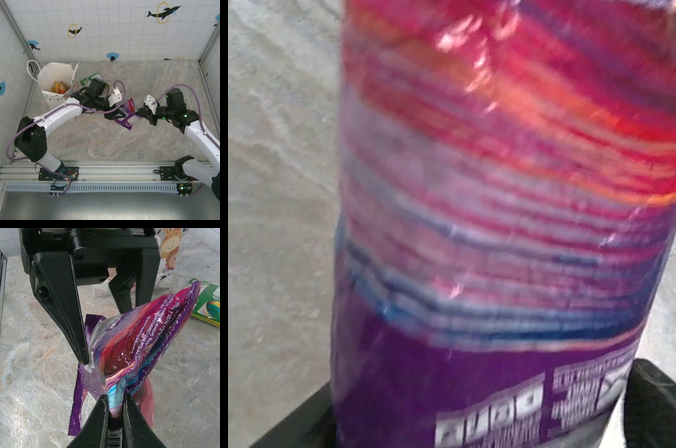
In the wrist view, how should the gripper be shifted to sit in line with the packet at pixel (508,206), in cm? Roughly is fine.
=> right: 0 cm / up: 5 cm
